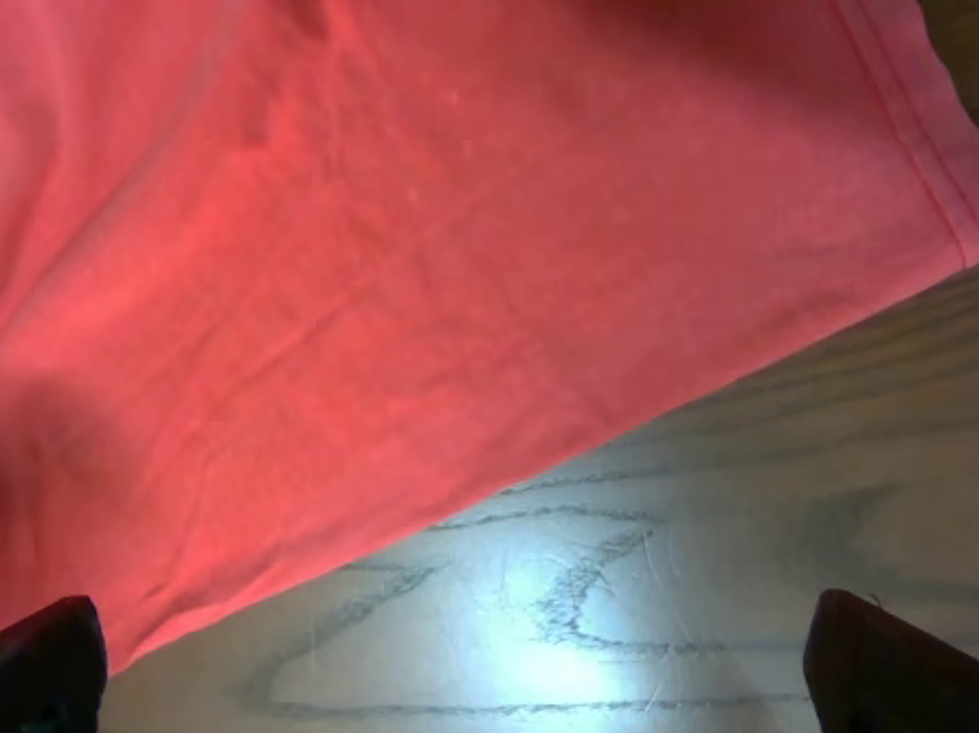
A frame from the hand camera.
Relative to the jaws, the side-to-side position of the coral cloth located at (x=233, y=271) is 0.08 m left.
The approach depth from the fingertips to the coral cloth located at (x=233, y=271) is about 0.20 m.
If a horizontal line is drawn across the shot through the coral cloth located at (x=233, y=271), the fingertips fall below it.
